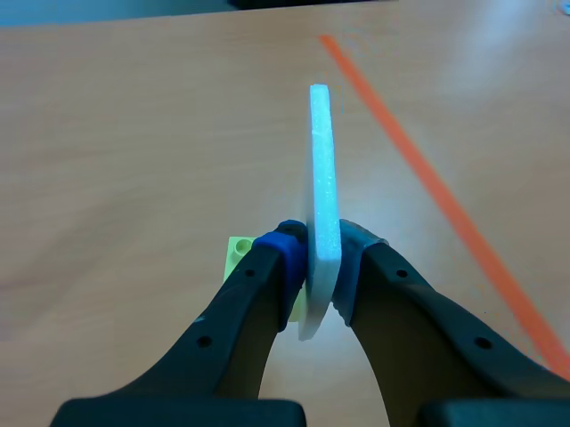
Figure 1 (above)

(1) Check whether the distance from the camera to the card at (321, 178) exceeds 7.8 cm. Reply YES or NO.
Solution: YES
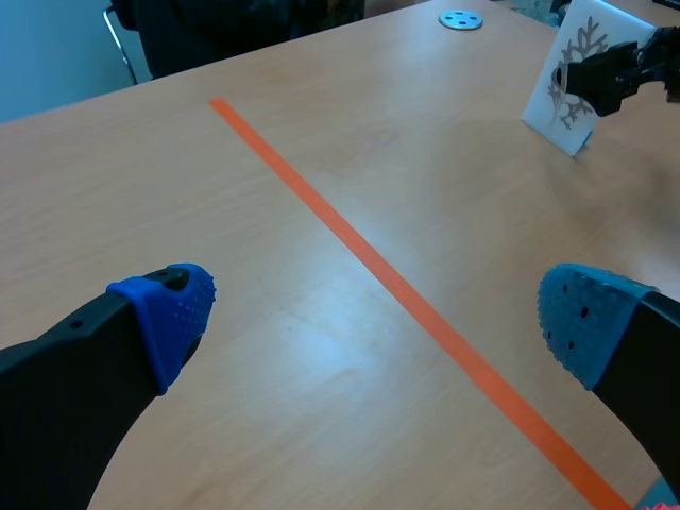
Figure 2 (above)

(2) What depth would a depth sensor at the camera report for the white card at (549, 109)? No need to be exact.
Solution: 51 cm
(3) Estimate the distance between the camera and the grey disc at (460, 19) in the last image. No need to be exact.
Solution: 73 cm
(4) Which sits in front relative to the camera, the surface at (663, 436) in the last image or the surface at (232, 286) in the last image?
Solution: The surface at (663, 436) in the last image
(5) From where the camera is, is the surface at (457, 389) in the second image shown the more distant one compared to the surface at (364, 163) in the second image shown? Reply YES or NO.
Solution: NO
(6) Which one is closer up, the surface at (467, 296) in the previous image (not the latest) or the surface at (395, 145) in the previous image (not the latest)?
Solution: The surface at (467, 296) in the previous image (not the latest)
